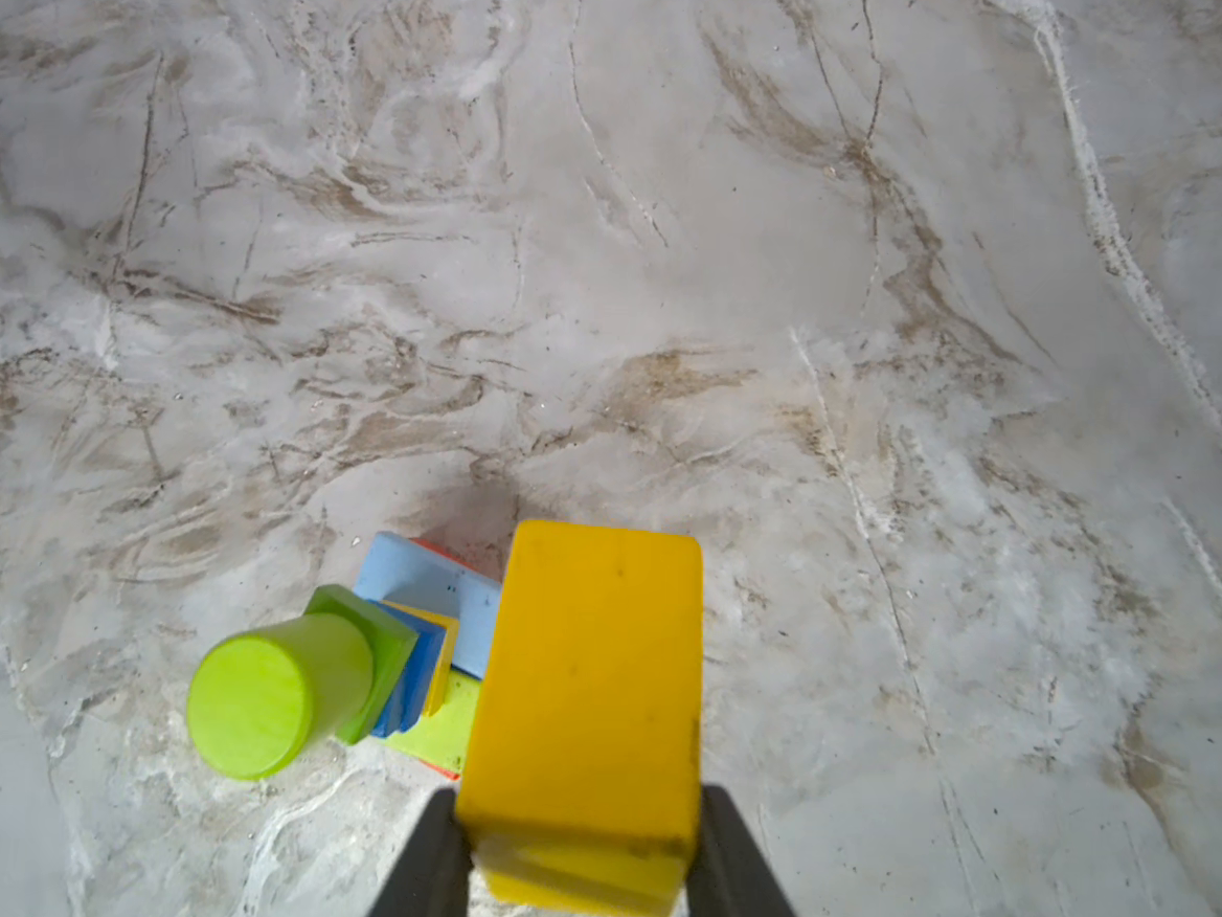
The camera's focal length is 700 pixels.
Query: Which of the yellow block near (576, 805) or the lime cylinder near (284, 678) would come nearer the other if slid leftward in the camera's view?
[A] the lime cylinder [B] the yellow block
Result: B
Query: If a flash went off at the camera, which object would its light reach first, the yellow block near (576, 805) or the lime cylinder near (284, 678)?
[A] the yellow block [B] the lime cylinder
Result: A
Query: Someone named the side of the yellow block near (576, 805) that the lime cylinder near (284, 678) is on and got it wrong. Which side did they name, right or left?
[A] left [B] right
Result: B
